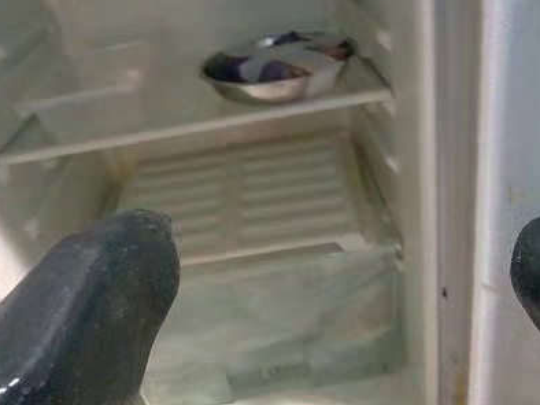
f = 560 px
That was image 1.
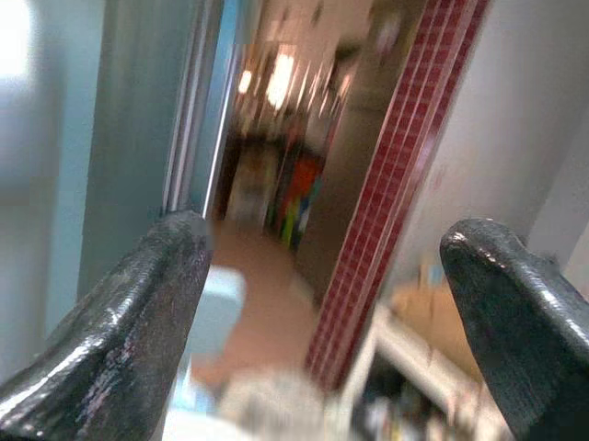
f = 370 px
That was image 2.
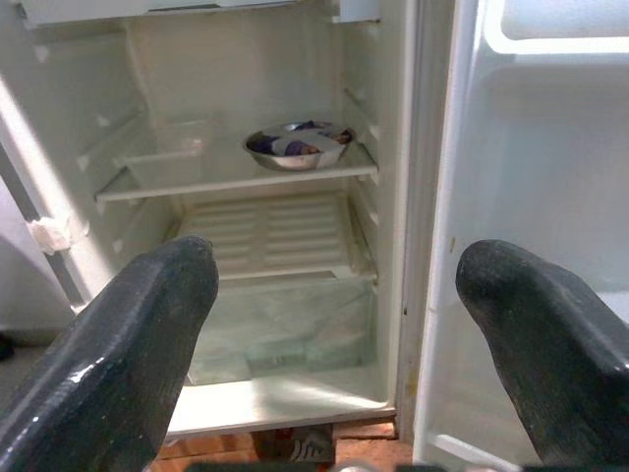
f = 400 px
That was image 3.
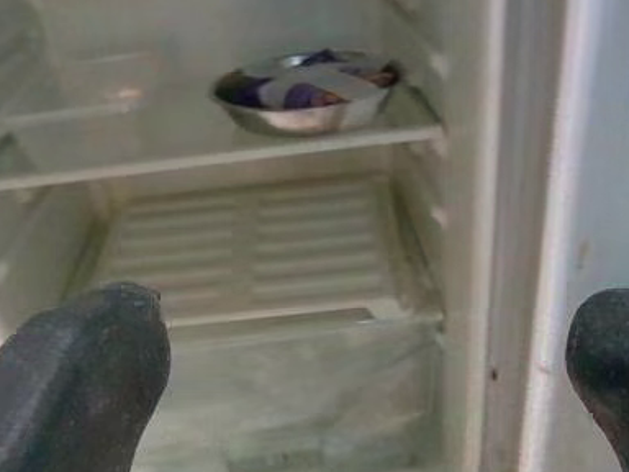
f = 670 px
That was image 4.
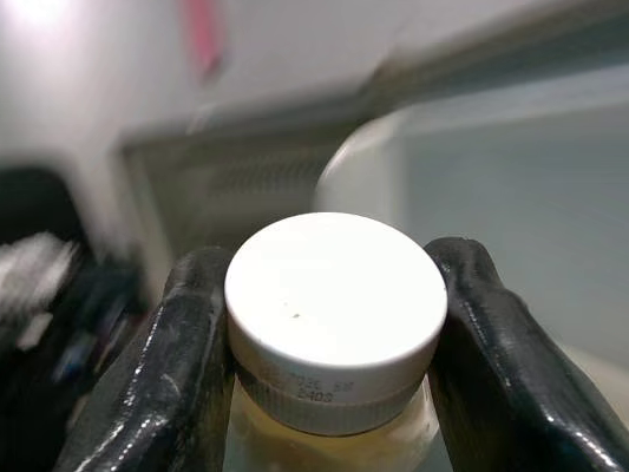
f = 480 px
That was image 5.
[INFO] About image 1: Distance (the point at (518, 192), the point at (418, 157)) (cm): 12.7
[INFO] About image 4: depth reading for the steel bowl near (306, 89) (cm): 53.1
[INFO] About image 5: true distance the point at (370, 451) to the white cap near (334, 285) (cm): 3.0
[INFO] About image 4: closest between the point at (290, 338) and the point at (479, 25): point at (479, 25)
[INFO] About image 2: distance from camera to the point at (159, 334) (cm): 7.0
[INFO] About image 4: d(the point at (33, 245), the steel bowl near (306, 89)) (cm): 28.9
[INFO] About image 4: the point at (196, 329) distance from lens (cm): 59.4
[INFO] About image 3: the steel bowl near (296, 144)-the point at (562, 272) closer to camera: point at (562, 272)
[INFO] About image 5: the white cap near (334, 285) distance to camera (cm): 7.6
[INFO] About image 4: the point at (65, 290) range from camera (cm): 66.1
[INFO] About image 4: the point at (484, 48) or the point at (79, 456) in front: point at (79, 456)
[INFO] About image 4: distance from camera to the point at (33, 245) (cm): 61.1
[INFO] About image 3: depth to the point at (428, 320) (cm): 38.4
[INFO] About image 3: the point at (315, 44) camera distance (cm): 66.6
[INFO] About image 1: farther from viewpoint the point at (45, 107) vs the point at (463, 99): point at (45, 107)
